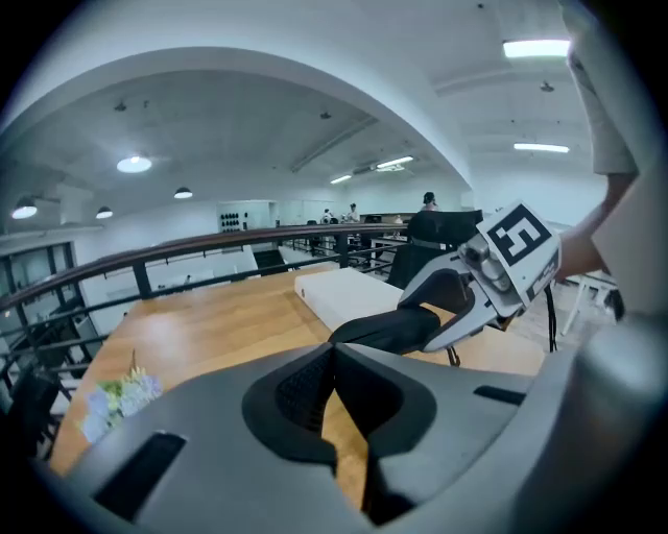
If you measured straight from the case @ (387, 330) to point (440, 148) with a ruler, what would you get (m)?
2.74 m.

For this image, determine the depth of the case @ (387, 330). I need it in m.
0.16 m.

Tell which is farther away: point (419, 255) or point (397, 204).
Point (397, 204).

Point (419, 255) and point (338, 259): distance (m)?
0.63 m.

